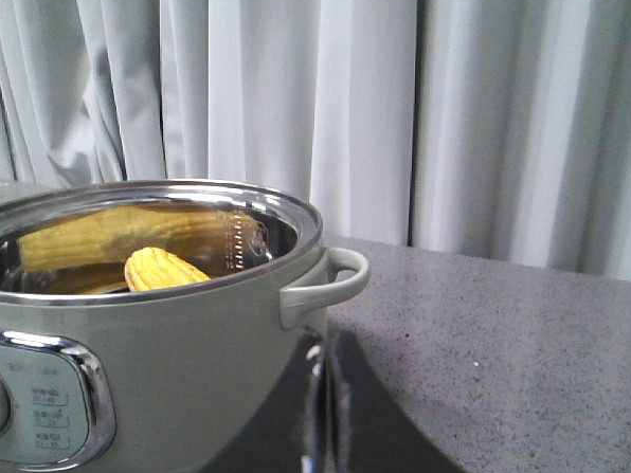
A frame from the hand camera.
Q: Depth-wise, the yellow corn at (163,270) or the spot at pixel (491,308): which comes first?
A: Between the spot at pixel (491,308) and the yellow corn at (163,270), the nearer to the camera turns out to be the yellow corn at (163,270).
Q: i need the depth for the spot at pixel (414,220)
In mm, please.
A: The spot at pixel (414,220) is at a depth of 717 millimeters.
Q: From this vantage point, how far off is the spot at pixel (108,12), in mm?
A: The camera is separated from the spot at pixel (108,12) by 793 millimeters.
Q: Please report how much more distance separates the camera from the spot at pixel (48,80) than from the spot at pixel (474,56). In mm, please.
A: From the viewpoint, the spot at pixel (48,80) is farther than the spot at pixel (474,56) by approximately 302 millimeters.
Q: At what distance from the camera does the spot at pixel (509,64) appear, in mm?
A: From the viewpoint of this photo, the spot at pixel (509,64) is 634 millimeters away.
